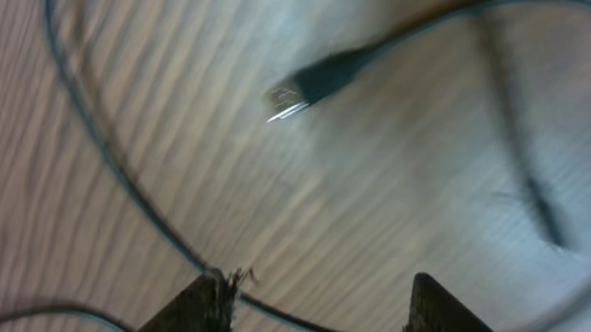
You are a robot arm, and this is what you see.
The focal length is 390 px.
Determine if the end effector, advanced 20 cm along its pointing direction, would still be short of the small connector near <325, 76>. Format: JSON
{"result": false}

